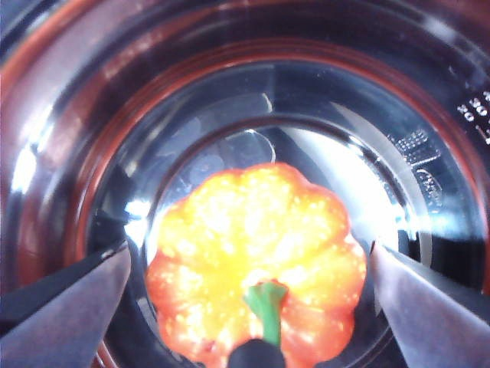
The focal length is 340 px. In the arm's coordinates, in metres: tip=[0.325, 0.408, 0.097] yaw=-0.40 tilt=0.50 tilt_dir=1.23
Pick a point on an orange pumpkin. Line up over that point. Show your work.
Orange pumpkin: at (252, 215)
Going straight down, the gripper lands at: (250, 249)
Error right in the image ≈ 0.001 m
Error up in the image ≈ 0.012 m
Image right, in the arm's axes = (cos(yaw), sin(yaw)) = (cos(-0.40), sin(-0.40)) = (0.921, -0.389)
Image up, in the arm's axes = (-sin(yaw), cos(yaw)) = (0.389, 0.921)
Move = error right × image right + error up × image up = 0.001 × (0.921, -0.389) + 0.012 × (0.389, 0.921) = (0.006, 0.011) m
Target = tip + move = (0.325, 0.408) + (0.006, 0.011) = (0.331, 0.419) m
Length of the move = √(0.006² + 0.011²) = 0.013 m
Lined up before the move (within 0.02 m)? 0.013 < 0.02, so yes
